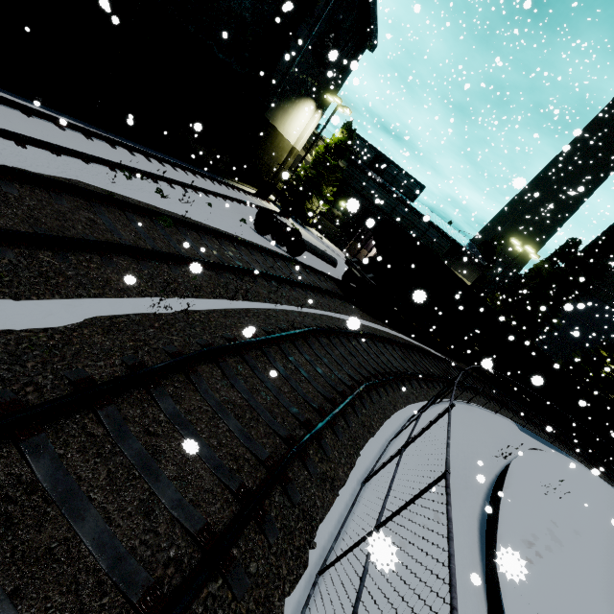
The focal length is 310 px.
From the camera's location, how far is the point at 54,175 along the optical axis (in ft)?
22.8

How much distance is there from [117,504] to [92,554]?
410 millimetres

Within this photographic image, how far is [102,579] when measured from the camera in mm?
2387

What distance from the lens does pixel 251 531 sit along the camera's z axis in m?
3.41

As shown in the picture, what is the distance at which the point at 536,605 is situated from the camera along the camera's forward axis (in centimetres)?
550

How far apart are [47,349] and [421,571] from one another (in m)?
6.04

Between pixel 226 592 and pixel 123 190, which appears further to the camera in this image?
pixel 123 190

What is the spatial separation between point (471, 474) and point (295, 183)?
25740 millimetres

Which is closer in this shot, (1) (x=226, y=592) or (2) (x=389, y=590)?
(1) (x=226, y=592)

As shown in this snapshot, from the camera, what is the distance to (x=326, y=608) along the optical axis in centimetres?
338

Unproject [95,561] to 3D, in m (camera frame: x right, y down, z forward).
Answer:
(-1.68, 2.03, 2.45)

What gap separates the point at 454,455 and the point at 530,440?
1411 centimetres

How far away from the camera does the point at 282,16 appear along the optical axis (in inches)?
662

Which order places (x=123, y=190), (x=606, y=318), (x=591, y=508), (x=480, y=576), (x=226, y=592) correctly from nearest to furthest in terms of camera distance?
(x=226, y=592) → (x=480, y=576) → (x=123, y=190) → (x=591, y=508) → (x=606, y=318)

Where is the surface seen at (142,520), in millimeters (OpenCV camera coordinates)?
(-1530, 1985, 2855)

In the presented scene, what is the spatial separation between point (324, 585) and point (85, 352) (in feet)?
13.2

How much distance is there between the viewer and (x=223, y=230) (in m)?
11.9

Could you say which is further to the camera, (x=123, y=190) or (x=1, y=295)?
(x=123, y=190)

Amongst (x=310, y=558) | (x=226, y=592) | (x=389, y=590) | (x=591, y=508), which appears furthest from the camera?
(x=591, y=508)

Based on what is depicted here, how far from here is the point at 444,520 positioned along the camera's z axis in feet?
20.2

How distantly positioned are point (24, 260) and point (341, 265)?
21.6 meters

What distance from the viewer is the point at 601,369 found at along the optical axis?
1219 inches

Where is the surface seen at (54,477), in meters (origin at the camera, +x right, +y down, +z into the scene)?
(-2.21, 1.49, 2.69)
